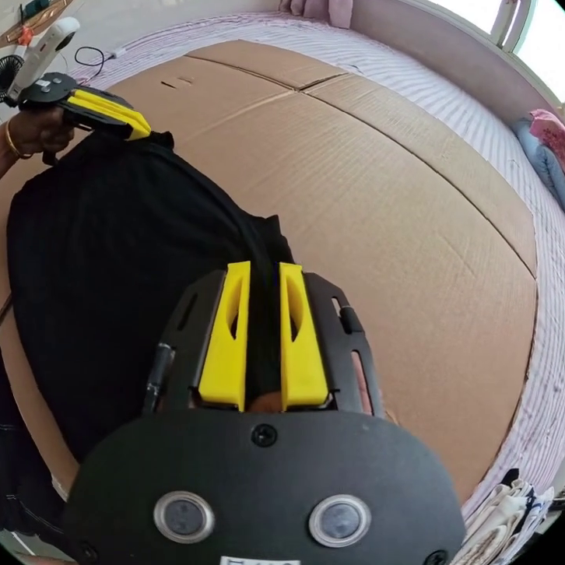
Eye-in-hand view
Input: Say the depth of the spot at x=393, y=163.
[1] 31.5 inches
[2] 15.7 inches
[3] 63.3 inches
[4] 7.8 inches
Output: 2
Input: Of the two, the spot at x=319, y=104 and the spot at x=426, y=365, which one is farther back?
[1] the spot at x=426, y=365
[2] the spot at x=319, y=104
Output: 2
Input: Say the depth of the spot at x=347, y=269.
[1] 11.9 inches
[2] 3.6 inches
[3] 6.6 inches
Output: 1
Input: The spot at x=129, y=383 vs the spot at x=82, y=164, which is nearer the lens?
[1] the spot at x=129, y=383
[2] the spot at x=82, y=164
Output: 1
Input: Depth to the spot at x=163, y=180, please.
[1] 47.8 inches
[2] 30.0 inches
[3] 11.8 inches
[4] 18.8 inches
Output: 3
